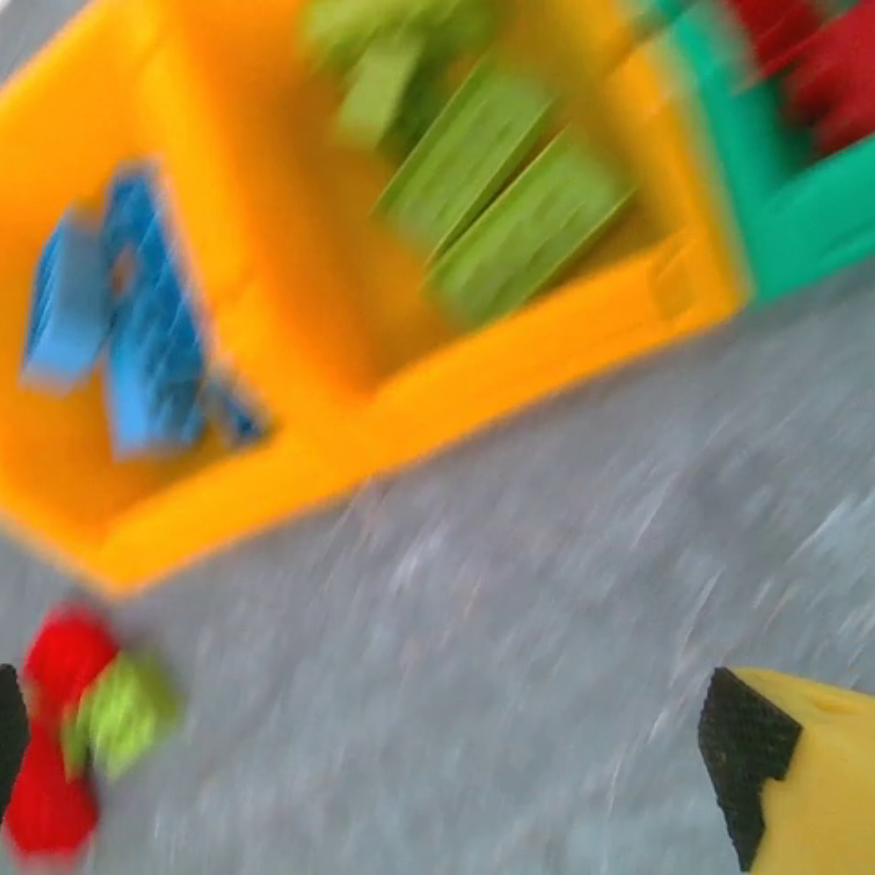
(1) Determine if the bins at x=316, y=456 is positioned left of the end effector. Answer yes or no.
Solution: yes
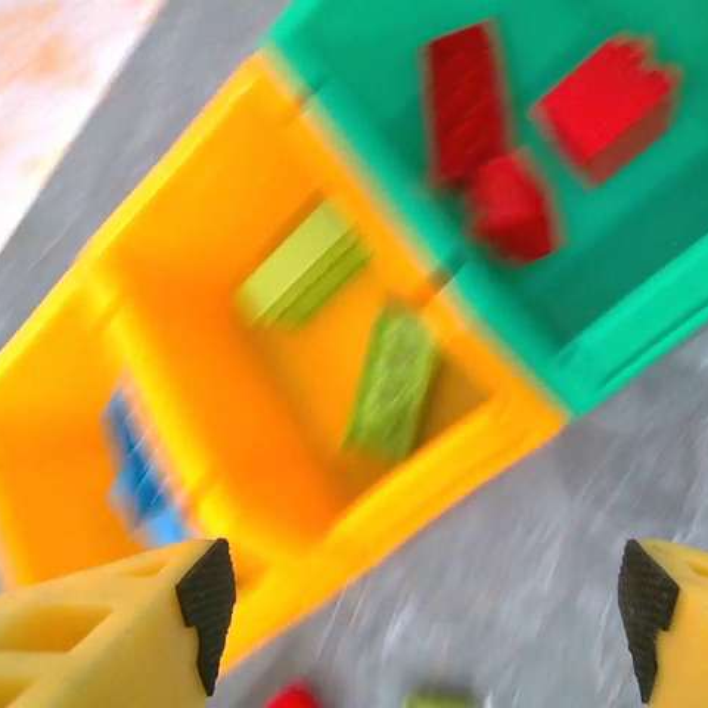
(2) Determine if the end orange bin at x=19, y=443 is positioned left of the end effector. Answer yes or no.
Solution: yes
